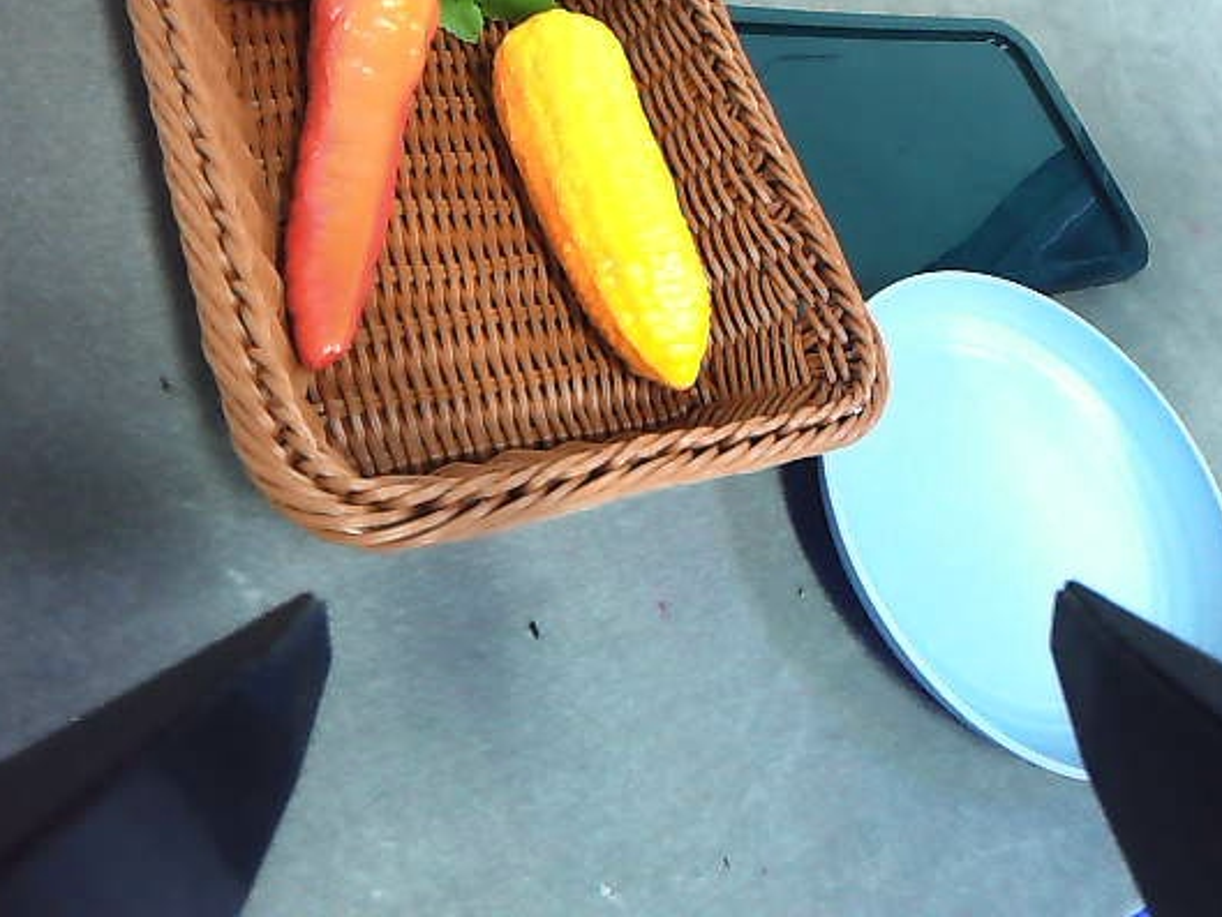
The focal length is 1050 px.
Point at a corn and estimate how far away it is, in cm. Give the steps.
Location: (604, 190)
Endpoints: (534, 16), (679, 391)
Span in pixels = sqrt((679 - 534)**2 + (391 - 16)**2) = 402 px
True span ~ 13.5 cm
Distance from the camera = focal length * true span / span in pixels = 1050 * 13.5 / 402 = 35.3 cm
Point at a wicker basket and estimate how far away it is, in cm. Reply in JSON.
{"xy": [287, 470], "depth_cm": 23.4}
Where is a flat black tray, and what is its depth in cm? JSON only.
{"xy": [920, 132], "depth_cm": 51.1}
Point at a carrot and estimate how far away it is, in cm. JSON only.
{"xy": [349, 142], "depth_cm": 31.1}
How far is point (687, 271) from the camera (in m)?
0.334
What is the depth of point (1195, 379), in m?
0.520
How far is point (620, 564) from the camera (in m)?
0.331
